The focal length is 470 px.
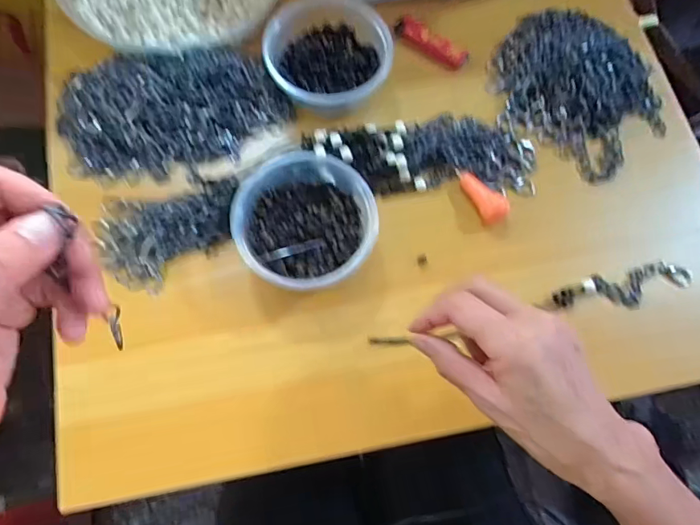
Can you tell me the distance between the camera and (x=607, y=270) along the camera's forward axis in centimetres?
40.7

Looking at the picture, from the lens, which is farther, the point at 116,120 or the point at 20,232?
the point at 116,120

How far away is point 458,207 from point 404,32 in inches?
7.46

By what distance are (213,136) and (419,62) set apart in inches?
8.41

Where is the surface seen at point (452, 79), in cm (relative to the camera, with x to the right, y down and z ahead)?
(9.9, -17.7, 47.3)

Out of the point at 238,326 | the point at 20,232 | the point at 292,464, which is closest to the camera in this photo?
the point at 20,232

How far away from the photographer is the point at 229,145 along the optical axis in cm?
43.3

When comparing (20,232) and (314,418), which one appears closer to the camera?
(20,232)

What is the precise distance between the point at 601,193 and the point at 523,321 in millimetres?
229

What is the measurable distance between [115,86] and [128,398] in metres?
0.274

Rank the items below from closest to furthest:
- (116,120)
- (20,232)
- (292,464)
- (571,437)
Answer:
(20,232)
(571,437)
(292,464)
(116,120)

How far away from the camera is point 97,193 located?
16.52 inches

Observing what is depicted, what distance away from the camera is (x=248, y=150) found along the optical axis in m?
0.434

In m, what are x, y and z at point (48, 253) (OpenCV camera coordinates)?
(-0.118, -0.003, 0.179)

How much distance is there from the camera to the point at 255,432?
1.129 ft

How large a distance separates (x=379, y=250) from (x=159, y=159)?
0.216 metres

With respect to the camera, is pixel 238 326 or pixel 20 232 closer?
pixel 20 232

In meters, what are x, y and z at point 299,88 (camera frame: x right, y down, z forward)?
(-0.046, -0.156, 0.430)

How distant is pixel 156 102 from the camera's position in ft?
1.373

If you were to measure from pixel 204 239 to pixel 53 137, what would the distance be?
0.600ft

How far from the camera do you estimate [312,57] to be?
451 millimetres

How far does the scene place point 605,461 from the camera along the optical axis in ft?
0.808

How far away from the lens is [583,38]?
442mm
